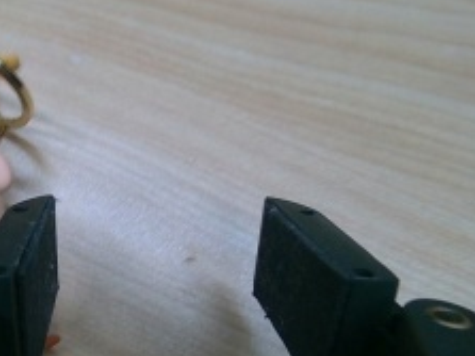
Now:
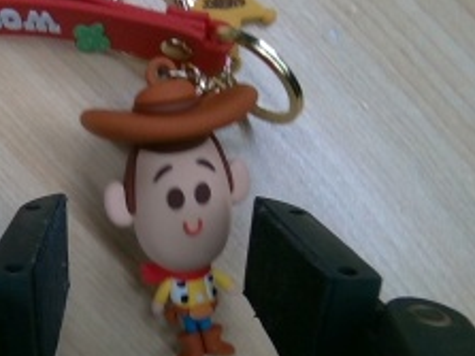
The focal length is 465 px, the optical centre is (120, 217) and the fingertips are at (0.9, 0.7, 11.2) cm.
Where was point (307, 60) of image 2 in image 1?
[60, 82]
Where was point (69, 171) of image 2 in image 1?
out of view
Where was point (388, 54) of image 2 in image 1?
[127, 55]
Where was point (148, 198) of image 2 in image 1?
out of view
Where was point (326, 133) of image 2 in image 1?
[94, 122]
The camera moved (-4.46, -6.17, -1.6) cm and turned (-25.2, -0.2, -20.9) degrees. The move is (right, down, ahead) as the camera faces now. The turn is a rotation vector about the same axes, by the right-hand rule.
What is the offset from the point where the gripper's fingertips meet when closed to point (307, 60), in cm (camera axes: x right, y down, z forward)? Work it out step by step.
Match in image 1: (60, 82)
Lens distortion: small
With the camera's turn undone = (60, 82) rotated by (25.2, 0.2, 20.9) degrees = (156, -206)
Parallax in y = -206 − 60 = -266 px
Pixels from centre = -206 − 217 = -423 px
Depth = (focal length × move down − pixels from centre × move ahead) ÷ parallax = (465 × (-6.17) − (-423) × (-1.6)) ÷ (-266) = (-2869.05 − 676.8) ÷ (-266) = -3545.85 ÷ (-266) = 13.3 cm
Right of the camera = (x − centre x) × depth ÷ focal length = (307 − 120) × 13.3 ÷ 465 = 5.3 cm
Down from the camera = (y − centre y) × depth ÷ focal length = (60 − 217) × 13.3 ÷ 465 = -4.5 cm
Offset = (right, down, depth) − fingertips = (5.3, -4.5, 13.3) − (0.9, 0.7, 11.2) = (4.4, -5.2, 2.1) cm
If I closed now, would that point be between the fingertips? no
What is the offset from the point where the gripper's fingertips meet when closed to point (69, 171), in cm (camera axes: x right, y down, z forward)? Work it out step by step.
Match in image 1: out of view, so can't triangulate
Estimated depth ≈ 12.6 cm
Right of the camera = (x − centre x) × depth ÷ focal length = (69 − 120) × 12.6 ÷ 465 = -1.4 cm
Down from the camera = (y − centre y) × depth ÷ focal length = (171 − 217) × 12.6 ÷ 465 = -1.2 cm
Offset = (right, down, depth) − fingertips = (-1.4, -1.2, 12.6) − (0.9, 0.7, 11.2) = (-2.3, -1.9, 1.4) cm
If I closed now, would that point be between the fingertips? no
